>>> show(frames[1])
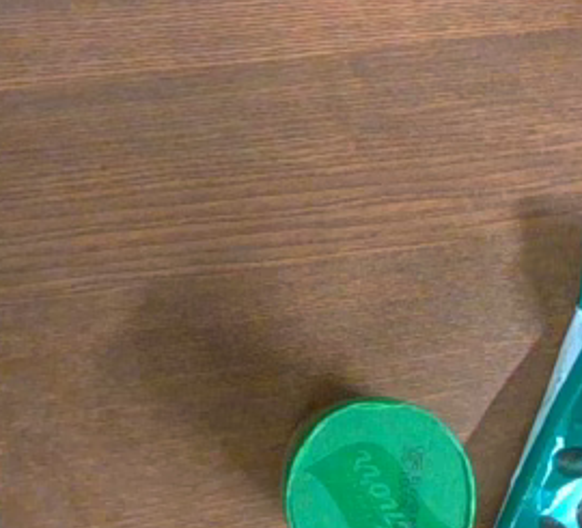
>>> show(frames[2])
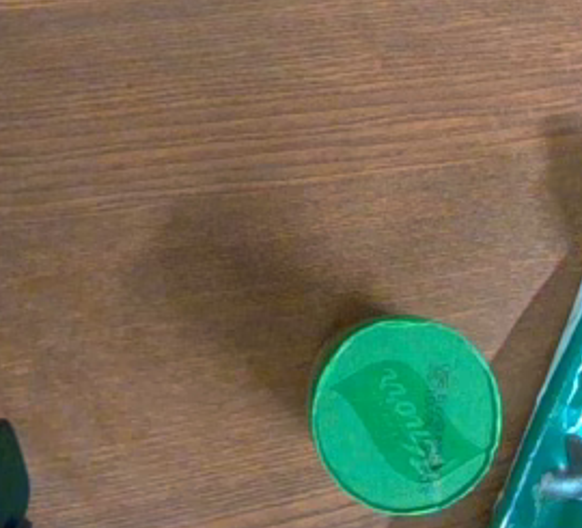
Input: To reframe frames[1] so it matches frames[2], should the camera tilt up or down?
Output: Down.
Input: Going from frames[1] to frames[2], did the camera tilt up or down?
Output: Down.
